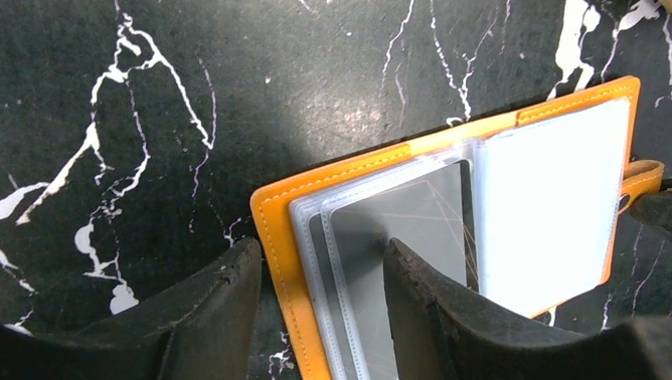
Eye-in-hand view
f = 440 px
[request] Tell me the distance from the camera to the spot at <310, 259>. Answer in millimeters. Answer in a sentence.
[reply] As far as I can tell, the spot at <310, 259> is 147 mm from the camera.
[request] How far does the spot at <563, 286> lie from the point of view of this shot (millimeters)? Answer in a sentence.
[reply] As far as I can tell, the spot at <563, 286> is 199 mm from the camera.
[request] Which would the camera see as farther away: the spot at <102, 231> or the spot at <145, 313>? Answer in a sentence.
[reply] Of the spot at <102, 231> and the spot at <145, 313>, the camera is farther from the spot at <102, 231>.
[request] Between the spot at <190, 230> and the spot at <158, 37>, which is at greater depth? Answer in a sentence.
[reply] Of the spot at <190, 230> and the spot at <158, 37>, the more distant from the viewpoint is the spot at <190, 230>.
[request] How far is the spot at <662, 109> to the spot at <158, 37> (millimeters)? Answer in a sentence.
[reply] The direct distance between the spot at <662, 109> and the spot at <158, 37> works out to 204 mm.
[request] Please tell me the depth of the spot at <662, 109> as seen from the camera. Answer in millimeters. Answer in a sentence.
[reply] Along the camera's viewing axis, the spot at <662, 109> is 191 mm out.
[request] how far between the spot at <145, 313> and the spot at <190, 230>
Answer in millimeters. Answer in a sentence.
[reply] In the real scene, the spot at <145, 313> and the spot at <190, 230> are separated by 60 mm, point to point.
